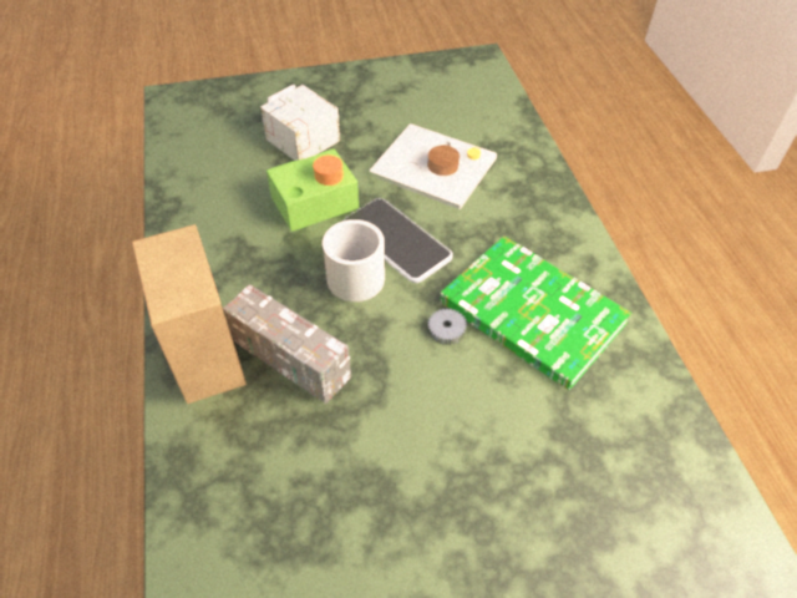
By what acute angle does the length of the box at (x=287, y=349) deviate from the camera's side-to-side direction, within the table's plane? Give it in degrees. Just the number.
36
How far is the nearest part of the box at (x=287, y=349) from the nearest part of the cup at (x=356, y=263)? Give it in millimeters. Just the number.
84
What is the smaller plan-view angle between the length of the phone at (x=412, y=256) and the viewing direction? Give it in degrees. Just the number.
43
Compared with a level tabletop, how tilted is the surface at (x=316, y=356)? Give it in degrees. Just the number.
0
